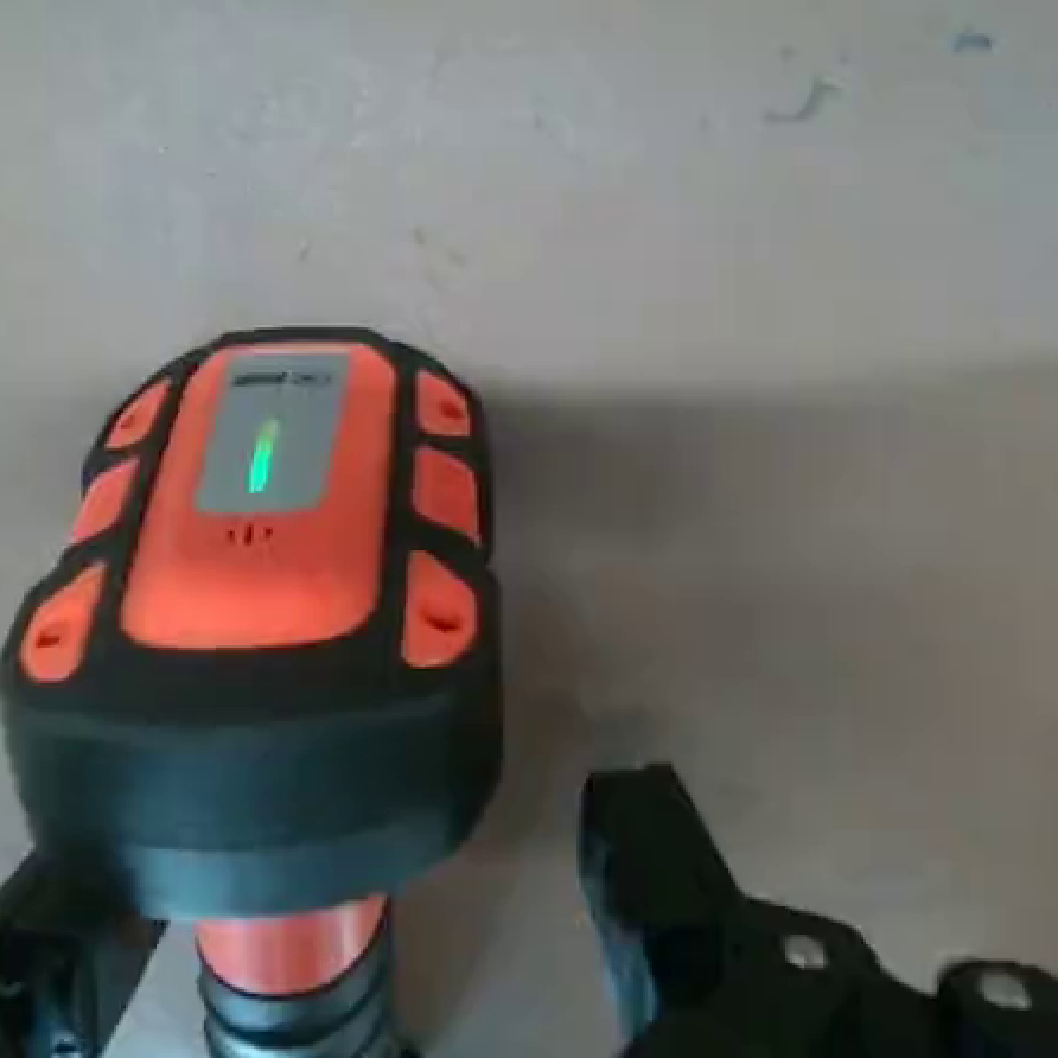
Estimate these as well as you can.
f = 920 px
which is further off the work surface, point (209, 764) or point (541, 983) Point (209, 764)
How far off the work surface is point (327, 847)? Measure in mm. 94 mm
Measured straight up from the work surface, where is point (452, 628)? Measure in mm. 78 mm
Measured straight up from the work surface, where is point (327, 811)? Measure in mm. 94 mm
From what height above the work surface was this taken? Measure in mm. 192 mm
